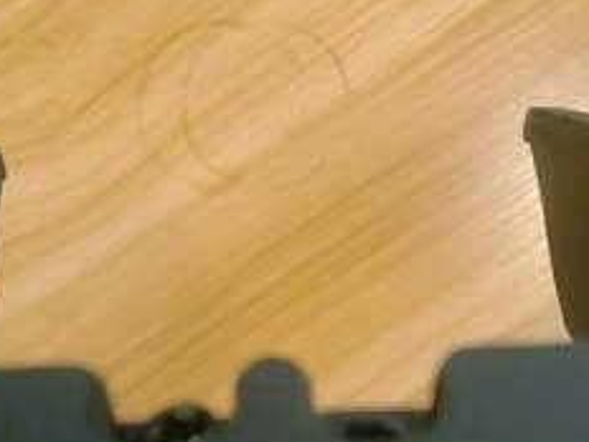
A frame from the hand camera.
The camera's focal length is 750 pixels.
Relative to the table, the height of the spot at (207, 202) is 0.0 inches.
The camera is 10.1 inches above the table.
